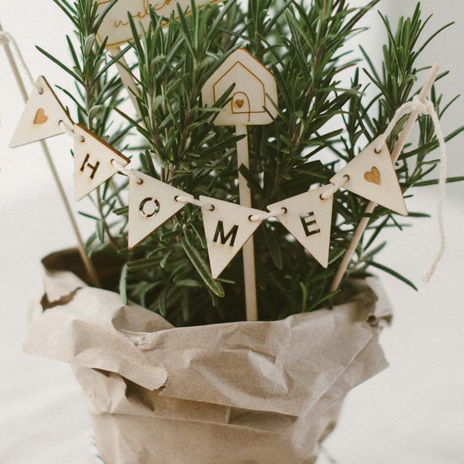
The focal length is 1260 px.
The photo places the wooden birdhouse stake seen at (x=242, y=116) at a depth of 503 mm.
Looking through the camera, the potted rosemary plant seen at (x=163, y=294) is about 558 mm away.
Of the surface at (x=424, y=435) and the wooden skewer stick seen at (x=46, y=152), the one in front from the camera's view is the wooden skewer stick seen at (x=46, y=152).
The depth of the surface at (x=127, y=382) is 526 mm.
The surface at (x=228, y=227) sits 502 mm from the camera.
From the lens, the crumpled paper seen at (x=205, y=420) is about 514 mm away.
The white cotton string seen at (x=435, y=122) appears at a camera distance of 497 mm.
